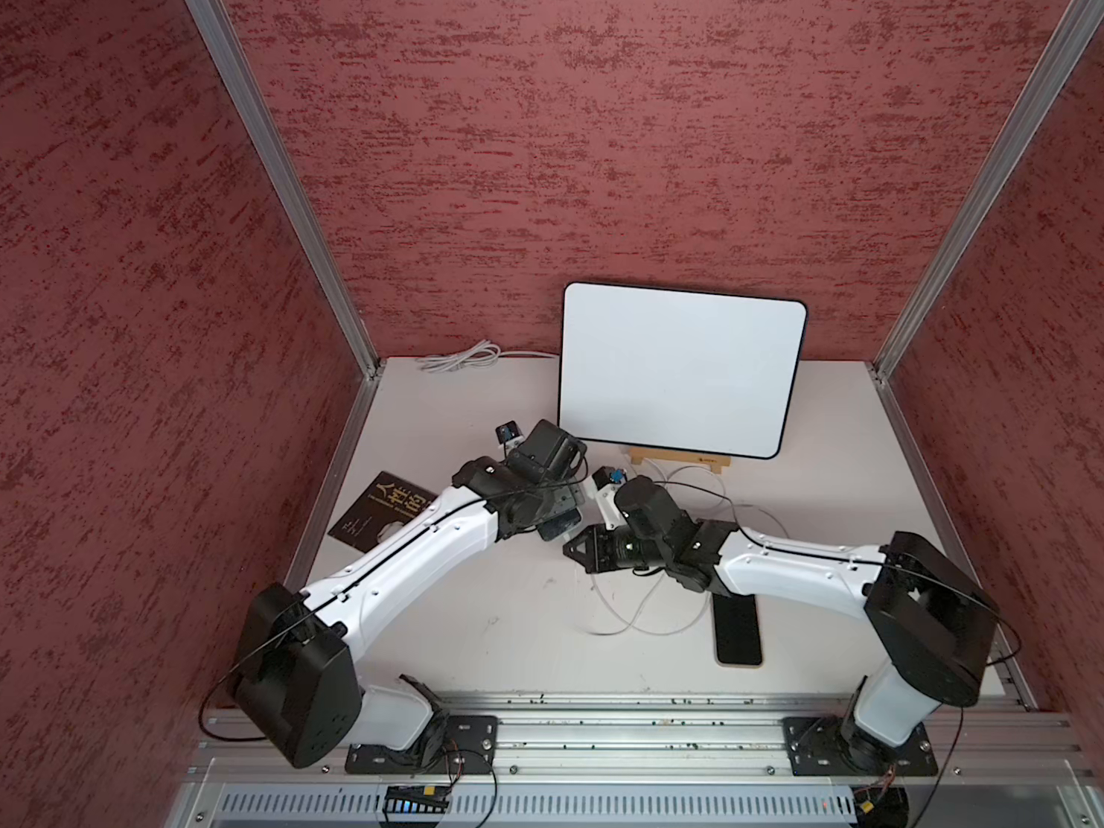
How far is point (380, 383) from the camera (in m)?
1.20
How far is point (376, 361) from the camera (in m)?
1.26
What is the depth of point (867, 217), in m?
1.00
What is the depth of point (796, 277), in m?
1.10
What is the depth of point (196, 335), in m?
0.74
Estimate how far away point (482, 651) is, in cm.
83.6
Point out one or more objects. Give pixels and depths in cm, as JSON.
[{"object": "coiled white cable at back", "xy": [432, 363], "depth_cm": 119.3}, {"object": "white slotted cable duct", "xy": [239, 803], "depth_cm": 71.0}]
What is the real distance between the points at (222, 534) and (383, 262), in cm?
56.5
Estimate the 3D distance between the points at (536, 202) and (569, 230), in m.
0.08
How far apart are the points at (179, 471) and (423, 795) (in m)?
0.54
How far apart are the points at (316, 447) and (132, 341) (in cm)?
44.6
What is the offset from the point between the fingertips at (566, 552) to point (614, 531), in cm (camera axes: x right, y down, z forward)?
7.2, -4.8, -6.9
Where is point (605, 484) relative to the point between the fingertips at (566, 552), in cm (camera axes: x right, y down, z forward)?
6.0, -11.1, -5.3
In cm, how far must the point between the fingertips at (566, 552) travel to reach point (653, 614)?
18.7
